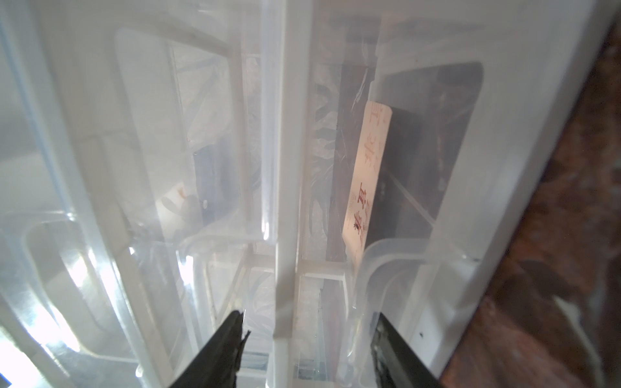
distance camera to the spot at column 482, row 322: 7.9 centimetres
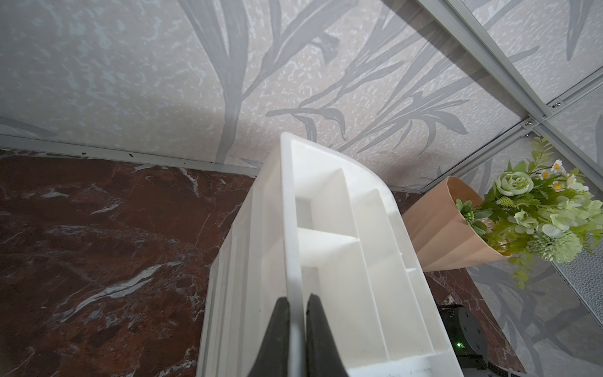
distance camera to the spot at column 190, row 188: 38.3 centimetres
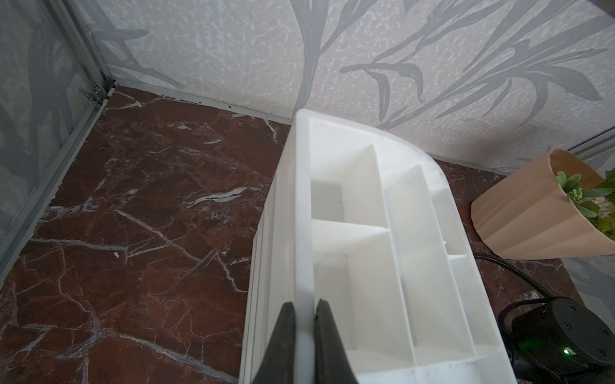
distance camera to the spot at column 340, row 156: 19.7 centimetres
